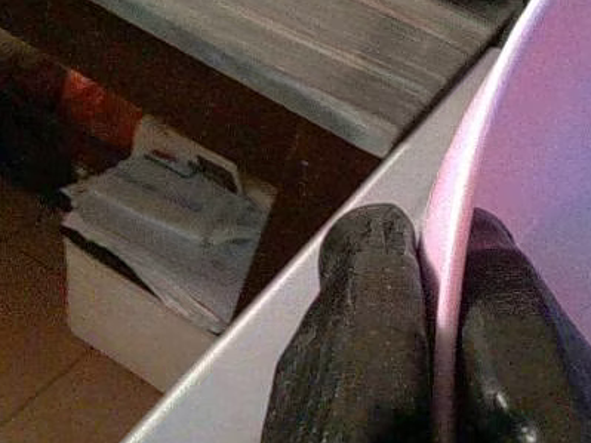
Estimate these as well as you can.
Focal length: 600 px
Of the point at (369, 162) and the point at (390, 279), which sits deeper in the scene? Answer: The point at (369, 162)
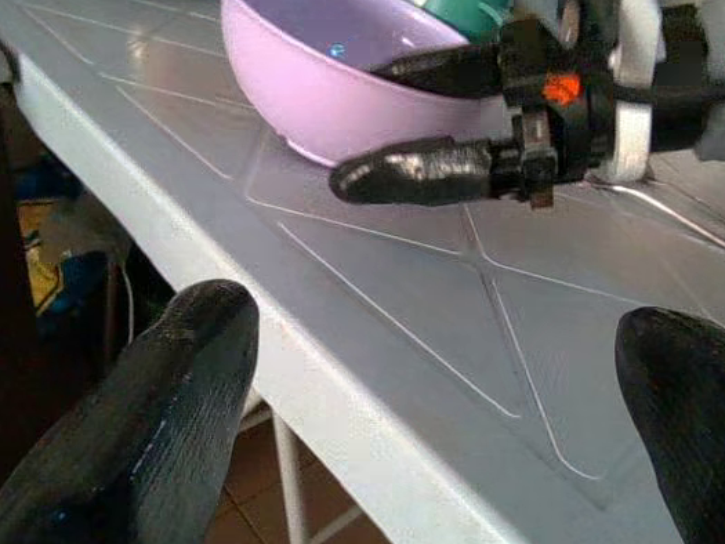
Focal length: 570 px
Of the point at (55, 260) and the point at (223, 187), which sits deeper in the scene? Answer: The point at (55, 260)
